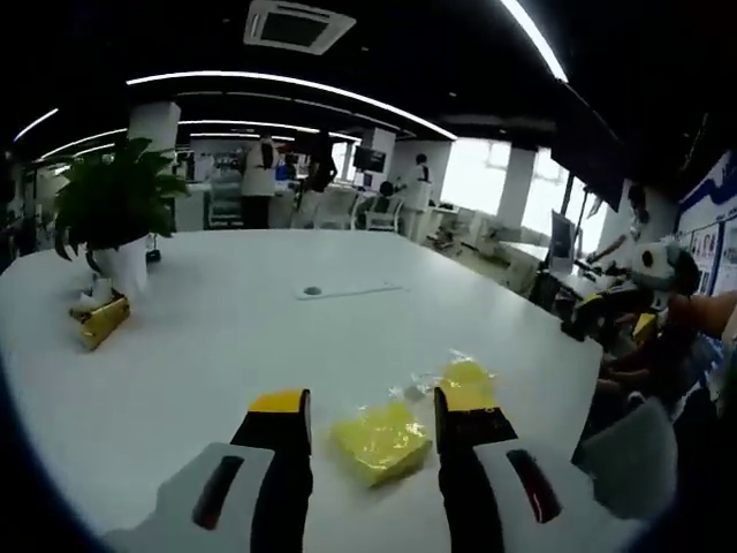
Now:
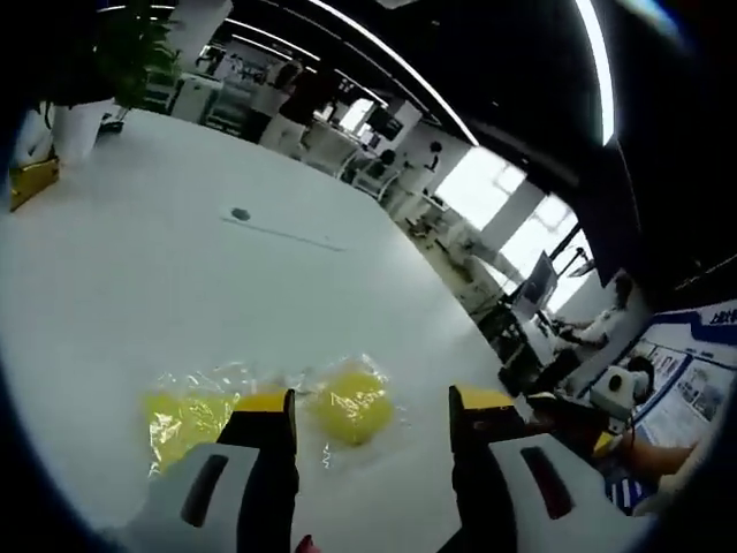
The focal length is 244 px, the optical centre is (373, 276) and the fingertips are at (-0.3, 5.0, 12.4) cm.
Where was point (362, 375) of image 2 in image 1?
[459, 362]
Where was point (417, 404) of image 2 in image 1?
[505, 371]
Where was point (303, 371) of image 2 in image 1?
[421, 375]
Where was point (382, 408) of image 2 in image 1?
[484, 381]
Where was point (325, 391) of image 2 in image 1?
[442, 382]
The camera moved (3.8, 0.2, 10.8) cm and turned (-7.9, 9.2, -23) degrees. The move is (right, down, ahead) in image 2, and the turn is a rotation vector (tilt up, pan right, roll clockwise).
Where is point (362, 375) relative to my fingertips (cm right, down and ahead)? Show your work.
Same point in image 1: (459, 362)
Lens distortion: too large to triangulate
Estimated depth ≈ 26.1 cm
Right of the camera ≈ -1.3 cm
Down from the camera ≈ 11.1 cm
From the fingertips = (right, down, depth) − fingertips = (-1.3, 11.1, 26.1) − (-0.3, 5.0, 12.4) = (-1.0, 6.1, 13.7) cm
Between the fingers? no
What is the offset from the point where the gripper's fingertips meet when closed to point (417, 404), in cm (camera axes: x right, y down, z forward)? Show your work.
Same point in image 1: (505, 371)
Lens distortion: too large to triangulate
Estimated depth ≈ 32.7 cm
Right of the camera ≈ 6.6 cm
Down from the camera ≈ 19.3 cm
From the fingertips = (right, down, depth) − fingertips = (6.6, 19.3, 32.7) − (-0.3, 5.0, 12.4) = (6.9, 14.3, 20.3) cm
Between the fingers? no
